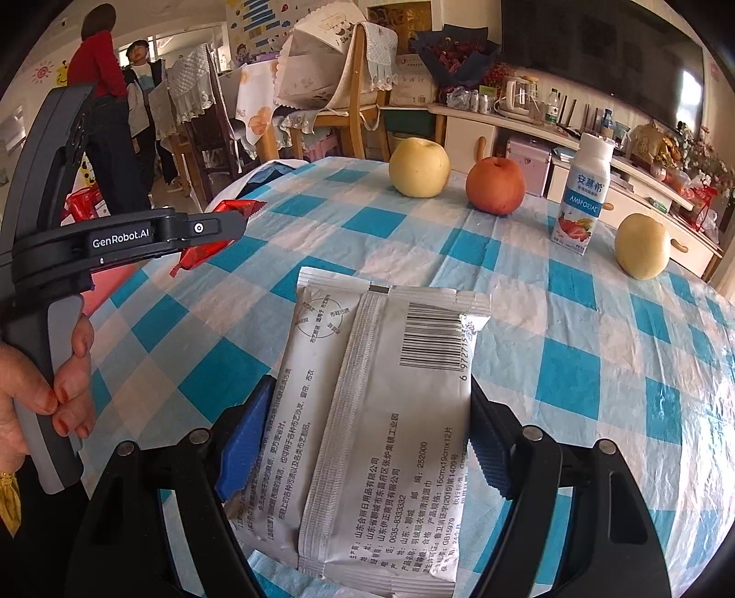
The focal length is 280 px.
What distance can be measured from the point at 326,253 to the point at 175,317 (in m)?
0.161

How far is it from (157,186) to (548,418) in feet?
11.117

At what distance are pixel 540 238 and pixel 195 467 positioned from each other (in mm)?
355

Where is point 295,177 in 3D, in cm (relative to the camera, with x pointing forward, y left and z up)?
(42.3, 12.2, 20.9)

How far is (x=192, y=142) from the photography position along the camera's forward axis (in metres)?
1.189

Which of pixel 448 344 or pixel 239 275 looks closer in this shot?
pixel 448 344

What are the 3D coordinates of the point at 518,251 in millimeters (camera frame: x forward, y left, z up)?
(264, -156, 55)

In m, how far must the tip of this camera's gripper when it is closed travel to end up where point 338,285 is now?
0.048

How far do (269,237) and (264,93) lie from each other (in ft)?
4.113

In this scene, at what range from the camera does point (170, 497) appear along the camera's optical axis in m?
0.112

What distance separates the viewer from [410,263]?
0.833ft

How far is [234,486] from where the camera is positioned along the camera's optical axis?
63mm

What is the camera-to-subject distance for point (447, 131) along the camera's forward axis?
117.4 centimetres

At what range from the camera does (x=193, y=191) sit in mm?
1695

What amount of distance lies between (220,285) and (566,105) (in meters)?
1.700

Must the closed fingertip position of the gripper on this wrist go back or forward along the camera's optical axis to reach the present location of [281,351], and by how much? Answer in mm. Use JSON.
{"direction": "forward", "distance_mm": 63}

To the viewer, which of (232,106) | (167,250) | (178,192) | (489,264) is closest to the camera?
(167,250)

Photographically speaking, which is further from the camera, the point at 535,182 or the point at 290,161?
the point at 535,182

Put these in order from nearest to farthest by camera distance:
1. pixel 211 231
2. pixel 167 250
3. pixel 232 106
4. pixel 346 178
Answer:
pixel 167 250 < pixel 211 231 < pixel 346 178 < pixel 232 106

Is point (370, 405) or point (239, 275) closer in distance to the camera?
point (370, 405)

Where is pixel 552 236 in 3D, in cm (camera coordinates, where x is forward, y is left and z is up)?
(27.9, -21.7, 8.1)

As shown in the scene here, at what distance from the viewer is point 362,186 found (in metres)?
0.381

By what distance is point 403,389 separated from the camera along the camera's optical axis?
0.100m

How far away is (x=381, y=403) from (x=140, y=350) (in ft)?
0.761

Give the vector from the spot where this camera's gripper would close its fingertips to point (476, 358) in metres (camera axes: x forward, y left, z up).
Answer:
(0.052, -0.071, 0.000)

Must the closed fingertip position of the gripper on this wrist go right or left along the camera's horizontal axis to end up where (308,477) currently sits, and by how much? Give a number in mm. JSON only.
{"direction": "left", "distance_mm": 22}

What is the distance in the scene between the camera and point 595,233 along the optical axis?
29.3cm
